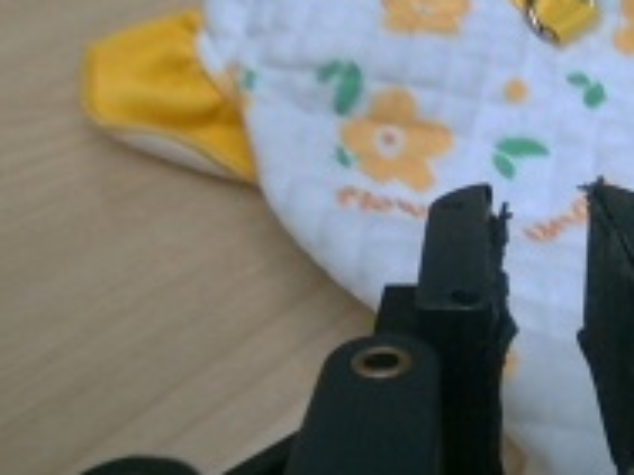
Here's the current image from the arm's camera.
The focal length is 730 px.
Can you see whether pixel column 338, row 72 or pixel column 467, row 244 is farther from the camera?
1) pixel column 467, row 244
2) pixel column 338, row 72
2) pixel column 338, row 72

Tell me if pixel column 214, row 183 is nearer to the camera than 40 centimeters.
1) Yes
2) No
1) Yes

From the camera, how far is pixel column 301, row 291?
1) 41.1 centimeters
2) 18.9 centimeters
2) 18.9 centimeters

Quick check: how far is pixel column 301, row 291 from pixel column 214, row 183?
1) 7.0 centimeters
2) 11.6 centimeters
3) 4.3 centimeters
3) 4.3 centimeters

What's the range from the camera to pixel column 126, row 176?
1) 21.5 centimeters
2) 11.5 centimeters
1) 21.5 centimeters

What distance separates pixel column 480, row 325 from the camera?
1) 4.1 centimeters
2) 13.7 centimeters
3) 7.5 centimeters
3) 7.5 centimeters

How far away does pixel column 301, row 62 sit from the point where this was shot?
1) 20.0 centimeters
2) 12.1 centimeters
1) 20.0 centimeters

